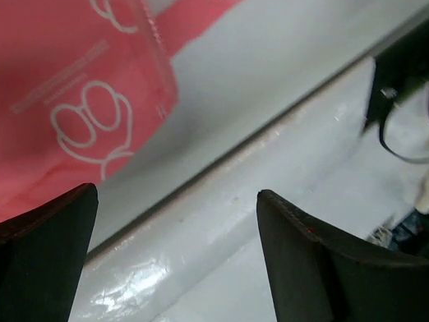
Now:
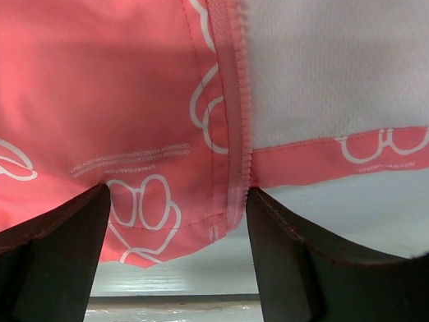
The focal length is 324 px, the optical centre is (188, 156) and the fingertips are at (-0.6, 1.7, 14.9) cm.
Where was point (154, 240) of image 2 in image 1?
[120, 136]
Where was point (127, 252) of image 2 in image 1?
[103, 166]
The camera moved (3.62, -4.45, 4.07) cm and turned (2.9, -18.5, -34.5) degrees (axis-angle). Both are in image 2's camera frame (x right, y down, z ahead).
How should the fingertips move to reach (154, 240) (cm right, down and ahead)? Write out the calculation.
Match in image 1: (120, 136)
Lens distortion: small
Corrected for the turn = (120, 136) rotated by (-2.9, 18.5, 34.5) degrees = (238, 148)
Disparity in y = 148 - 240 = -92 px
Pixels from centre = 148 - 156 = -8 px
Depth = (focal length × move down - pixels from centre × move ahead) / disparity = (324 × (-4.45) - (-8) × 4.07) / (-92) = (-1441.8 - (-32.56)) / (-92) = -1409.24 / (-92) = 15.3 cm
Right of the camera = (x - centre x) × depth / focal length = (154 - 188) × 15.3 / 324 = -1.6 cm
Down from the camera = (y - centre y) × depth / focal length = (240 - 156) × 15.3 / 324 = 4.0 cm
From the fingertips = (right, down, depth) - fingertips = (-1.6, 4.0, 15.3) - (-0.6, 1.7, 14.9) = (-1.0, 2.3, 0.4) cm
Between the fingers? maybe
